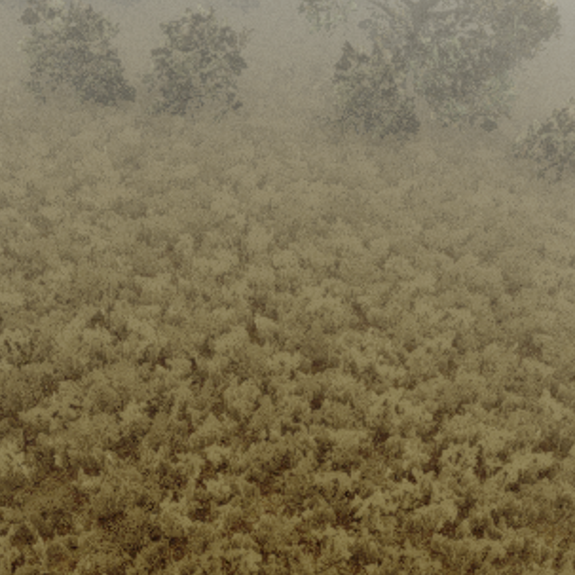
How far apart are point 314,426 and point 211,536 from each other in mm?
2171

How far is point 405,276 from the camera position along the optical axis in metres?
12.3

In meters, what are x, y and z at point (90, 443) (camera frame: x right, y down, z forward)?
(-2.53, 2.07, 8.17)

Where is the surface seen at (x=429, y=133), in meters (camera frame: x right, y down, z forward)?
(4.77, -4.96, 20.23)

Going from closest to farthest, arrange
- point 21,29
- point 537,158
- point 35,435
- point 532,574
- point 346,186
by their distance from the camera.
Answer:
1. point 532,574
2. point 35,435
3. point 346,186
4. point 537,158
5. point 21,29

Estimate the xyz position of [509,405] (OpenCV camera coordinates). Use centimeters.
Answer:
(358, 189, 923)

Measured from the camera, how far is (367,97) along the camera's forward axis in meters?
18.8

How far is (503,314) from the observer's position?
36.9 ft

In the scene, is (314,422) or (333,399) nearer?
(314,422)

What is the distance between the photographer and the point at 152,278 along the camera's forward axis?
40.2 ft

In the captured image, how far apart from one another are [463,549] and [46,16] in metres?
17.8

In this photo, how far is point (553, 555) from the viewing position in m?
6.75

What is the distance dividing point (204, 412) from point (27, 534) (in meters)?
2.62

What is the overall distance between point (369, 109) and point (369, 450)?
46.7 feet

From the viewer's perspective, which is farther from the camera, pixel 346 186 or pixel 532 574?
pixel 346 186

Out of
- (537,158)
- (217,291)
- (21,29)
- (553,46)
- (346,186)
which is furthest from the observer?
(553,46)

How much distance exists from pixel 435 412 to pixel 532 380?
1.81 m

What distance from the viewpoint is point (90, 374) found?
905cm

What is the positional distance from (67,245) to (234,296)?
11.9 ft

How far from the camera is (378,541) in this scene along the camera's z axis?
22.8 ft

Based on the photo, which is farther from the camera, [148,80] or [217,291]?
[148,80]

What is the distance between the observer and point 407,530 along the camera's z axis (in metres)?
6.66

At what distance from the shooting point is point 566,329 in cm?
1082
